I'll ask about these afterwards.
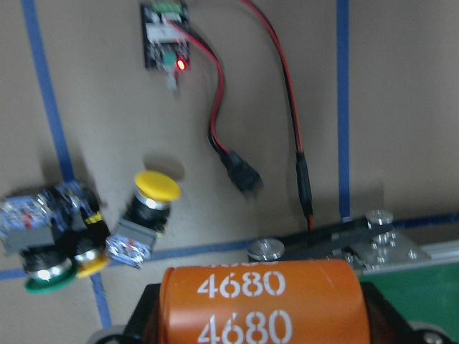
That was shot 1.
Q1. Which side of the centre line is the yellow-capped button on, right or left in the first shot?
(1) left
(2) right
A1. 1

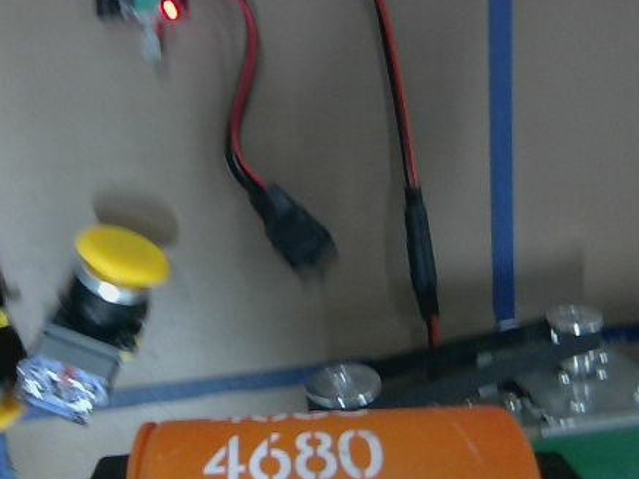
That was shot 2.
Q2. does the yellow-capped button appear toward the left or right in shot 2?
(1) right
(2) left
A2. 2

